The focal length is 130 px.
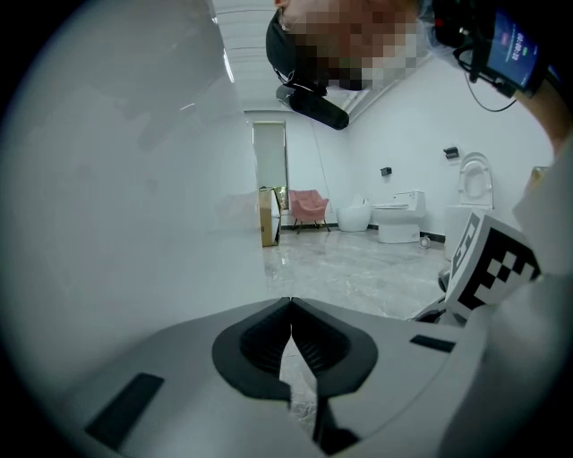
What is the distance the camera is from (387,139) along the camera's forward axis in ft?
5.732

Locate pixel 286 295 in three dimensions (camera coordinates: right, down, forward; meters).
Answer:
(-0.012, 0.300, 0.582)

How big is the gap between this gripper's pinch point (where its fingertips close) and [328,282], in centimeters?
64.0

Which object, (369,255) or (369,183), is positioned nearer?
(369,255)

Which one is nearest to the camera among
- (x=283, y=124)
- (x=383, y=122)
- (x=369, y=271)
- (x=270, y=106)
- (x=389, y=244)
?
(x=369, y=271)

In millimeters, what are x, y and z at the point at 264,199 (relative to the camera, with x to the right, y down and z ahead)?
(-255, -332, 1397)

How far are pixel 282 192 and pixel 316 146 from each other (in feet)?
4.389

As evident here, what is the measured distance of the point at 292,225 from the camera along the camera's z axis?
288.1 centimetres

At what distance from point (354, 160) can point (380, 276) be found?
2983mm

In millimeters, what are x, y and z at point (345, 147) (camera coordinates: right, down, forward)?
(1354, -1999, 2802)

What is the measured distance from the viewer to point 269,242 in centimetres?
150.5

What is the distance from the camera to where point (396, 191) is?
180.2 centimetres

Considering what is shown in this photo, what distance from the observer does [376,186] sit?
2.216 meters

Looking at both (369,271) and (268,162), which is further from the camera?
(268,162)

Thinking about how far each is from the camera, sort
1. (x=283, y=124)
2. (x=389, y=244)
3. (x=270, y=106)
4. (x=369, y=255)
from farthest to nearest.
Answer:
(x=283, y=124) > (x=270, y=106) > (x=389, y=244) > (x=369, y=255)

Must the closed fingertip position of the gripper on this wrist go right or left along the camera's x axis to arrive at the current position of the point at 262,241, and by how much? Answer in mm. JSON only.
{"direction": "left", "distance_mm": 294}

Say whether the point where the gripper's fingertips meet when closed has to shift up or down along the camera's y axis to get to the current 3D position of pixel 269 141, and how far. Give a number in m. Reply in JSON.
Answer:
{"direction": "up", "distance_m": 2.088}

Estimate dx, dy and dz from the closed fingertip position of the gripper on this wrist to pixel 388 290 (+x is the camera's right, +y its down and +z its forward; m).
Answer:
(0.464, 0.233, 0.415)

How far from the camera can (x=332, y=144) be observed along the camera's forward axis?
109.09 inches

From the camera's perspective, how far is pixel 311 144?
273.6cm

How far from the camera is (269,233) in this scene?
146.6 cm

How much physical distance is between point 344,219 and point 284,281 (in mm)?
1891

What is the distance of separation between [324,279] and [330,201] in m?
2.538

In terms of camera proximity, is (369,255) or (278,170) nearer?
(369,255)

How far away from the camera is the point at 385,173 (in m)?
1.881

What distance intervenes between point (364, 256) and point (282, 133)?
311.7 cm

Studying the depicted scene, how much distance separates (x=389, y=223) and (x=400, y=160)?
121.8cm
